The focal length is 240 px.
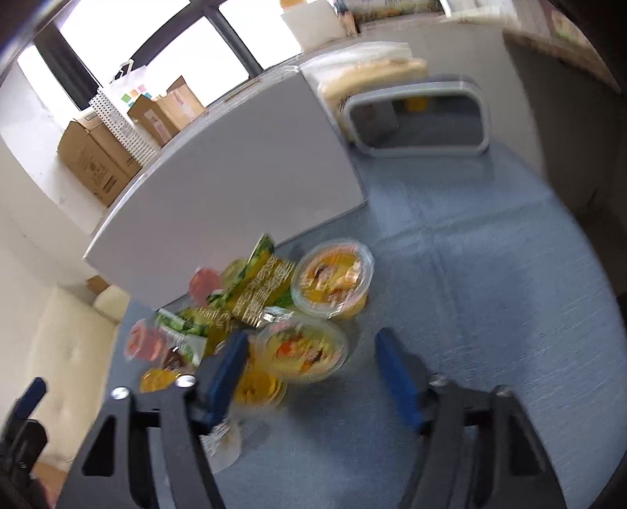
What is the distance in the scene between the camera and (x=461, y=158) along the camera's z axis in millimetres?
167

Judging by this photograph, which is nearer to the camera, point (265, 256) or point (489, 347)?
point (489, 347)

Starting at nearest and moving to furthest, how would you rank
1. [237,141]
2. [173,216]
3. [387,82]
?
[237,141]
[173,216]
[387,82]

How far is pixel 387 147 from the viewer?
213 millimetres

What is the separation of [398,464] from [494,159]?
0.23 m

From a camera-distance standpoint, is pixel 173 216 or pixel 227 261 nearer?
pixel 173 216

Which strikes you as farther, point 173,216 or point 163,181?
point 173,216

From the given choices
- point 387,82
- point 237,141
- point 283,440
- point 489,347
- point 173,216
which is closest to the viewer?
point 489,347

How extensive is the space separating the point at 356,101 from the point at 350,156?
7.2 cm

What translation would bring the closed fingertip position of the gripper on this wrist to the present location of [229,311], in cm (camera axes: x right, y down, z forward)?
(-4.8, -1.3, 0.7)

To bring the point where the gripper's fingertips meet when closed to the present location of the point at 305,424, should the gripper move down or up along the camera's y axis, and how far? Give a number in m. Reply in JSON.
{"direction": "down", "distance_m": 0.047}

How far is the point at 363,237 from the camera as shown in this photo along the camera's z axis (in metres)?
0.17

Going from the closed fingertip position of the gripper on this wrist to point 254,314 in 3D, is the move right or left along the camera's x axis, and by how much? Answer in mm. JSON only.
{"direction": "left", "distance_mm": 33}

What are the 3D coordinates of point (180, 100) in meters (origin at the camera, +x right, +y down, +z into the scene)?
(-0.461, -0.608, 0.610)

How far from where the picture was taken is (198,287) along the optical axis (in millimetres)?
189

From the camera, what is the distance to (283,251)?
201mm

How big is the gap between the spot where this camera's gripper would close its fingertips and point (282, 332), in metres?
0.02

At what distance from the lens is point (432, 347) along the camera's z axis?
0.11 meters

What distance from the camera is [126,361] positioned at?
0.24 metres

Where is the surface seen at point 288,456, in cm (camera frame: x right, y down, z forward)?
(-1.1, 10.3, 10.4)

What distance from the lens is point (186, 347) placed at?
13.7 centimetres

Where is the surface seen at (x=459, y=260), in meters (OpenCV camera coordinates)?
(0.089, -0.006, 0.123)

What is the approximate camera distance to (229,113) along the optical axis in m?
0.12

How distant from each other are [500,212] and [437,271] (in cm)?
6.9

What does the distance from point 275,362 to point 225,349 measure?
31 mm

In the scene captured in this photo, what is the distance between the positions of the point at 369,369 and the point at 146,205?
19.5 centimetres

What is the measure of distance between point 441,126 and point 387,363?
250 millimetres
